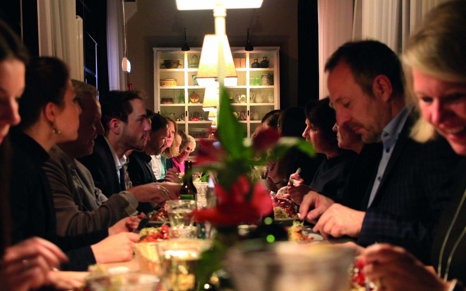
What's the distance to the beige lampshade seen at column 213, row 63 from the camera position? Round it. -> approximately 3.9 meters
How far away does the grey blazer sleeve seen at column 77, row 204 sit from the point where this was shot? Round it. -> approximately 2.7 meters
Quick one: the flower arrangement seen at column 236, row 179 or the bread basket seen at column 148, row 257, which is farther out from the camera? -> the bread basket
